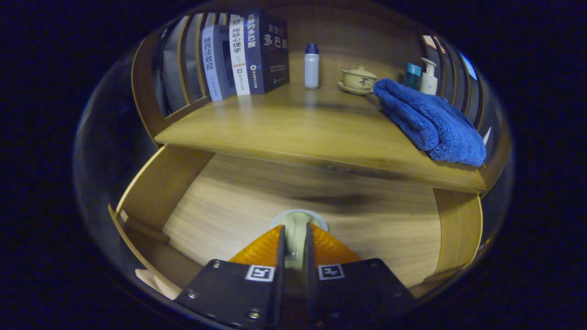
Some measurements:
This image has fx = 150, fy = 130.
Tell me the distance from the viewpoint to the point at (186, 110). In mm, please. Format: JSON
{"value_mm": 212}
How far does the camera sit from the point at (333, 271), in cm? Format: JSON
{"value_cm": 6.0}
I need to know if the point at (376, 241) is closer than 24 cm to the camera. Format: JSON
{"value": true}
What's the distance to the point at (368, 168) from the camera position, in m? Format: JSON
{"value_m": 0.111}
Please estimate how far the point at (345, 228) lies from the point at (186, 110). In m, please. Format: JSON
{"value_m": 0.368}
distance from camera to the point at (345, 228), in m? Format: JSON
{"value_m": 0.193}
